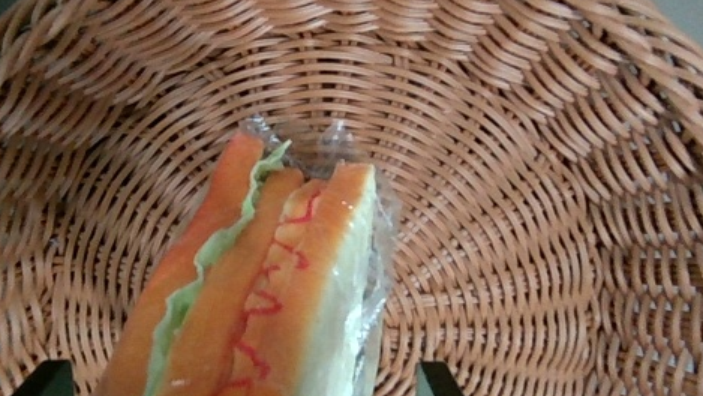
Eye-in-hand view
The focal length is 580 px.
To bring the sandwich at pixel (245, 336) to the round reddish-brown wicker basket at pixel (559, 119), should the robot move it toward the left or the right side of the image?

Right

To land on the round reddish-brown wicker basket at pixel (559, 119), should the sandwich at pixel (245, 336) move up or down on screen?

Up

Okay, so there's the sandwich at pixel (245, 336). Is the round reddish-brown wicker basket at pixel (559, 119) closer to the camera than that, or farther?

Farther

